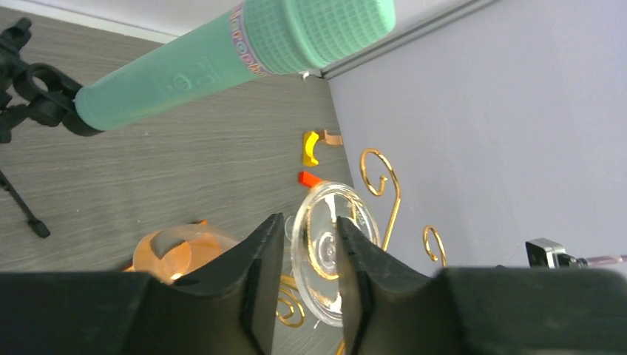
1. camera to the surface at <164, 123> distance pls
A. 0.77 m
B. 2.05 m
C. 1.26 m
D. 0.47 m
D
2. Find the real distance, not the image one, between the surface at <69, 187> and the surface at <164, 123>.
A. 0.16 m
B. 0.31 m
A
3. For the surface at <109, 21> and the surface at <69, 187>, how much farther from the camera is the first?
A. 0.07 m
B. 0.15 m
A
